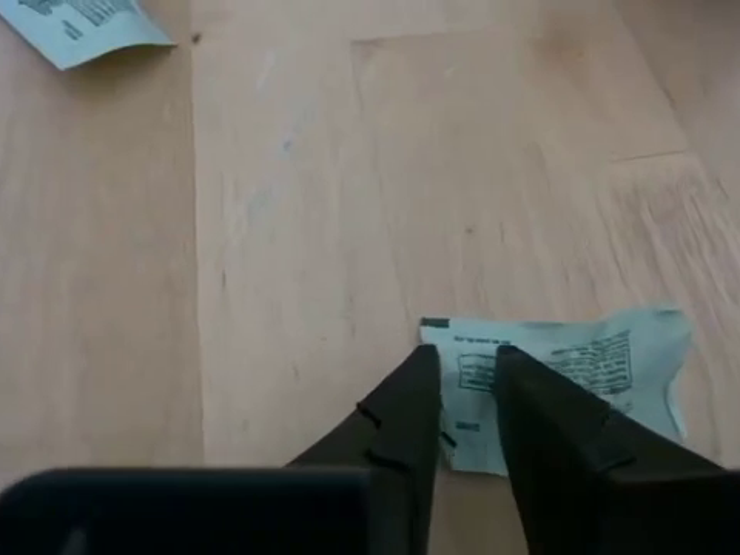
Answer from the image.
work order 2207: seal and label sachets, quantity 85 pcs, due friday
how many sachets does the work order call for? the work order calls for 85 pcs.
Let me know the depth of the point at column 326, row 284. 10.4 cm.
What distance is the point at column 321, row 158 from the camera at? 11.5 cm.
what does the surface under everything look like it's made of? light-colored wood
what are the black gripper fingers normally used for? grasping and picking things up
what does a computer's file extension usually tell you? it usually tells you what type of file it is, like .txt for plain text.
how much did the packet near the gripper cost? can't tell from the photo
